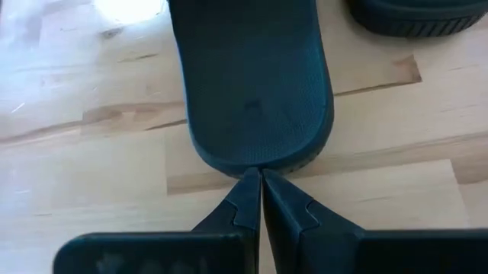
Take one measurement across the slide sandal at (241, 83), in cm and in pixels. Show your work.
True size ~ 7.8 cm
Edge pixels: (186, 92), (326, 70)
Apparent size = sqrt((326 - 186)**2 + (92 - 70)**2) = 142 px
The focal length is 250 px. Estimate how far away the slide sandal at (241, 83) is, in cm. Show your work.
Distance from the camera = focal length * true size / apparent size = 250 * 7.8 / 142 = 13.7 cm
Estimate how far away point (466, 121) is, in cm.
13.0
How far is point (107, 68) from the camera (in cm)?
18.7
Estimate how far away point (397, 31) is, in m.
0.135
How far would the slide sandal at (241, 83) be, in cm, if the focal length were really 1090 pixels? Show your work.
Distance from the camera = focal length * true size / apparent size = 1090 * 7.8 / 142 = 59.9 cm
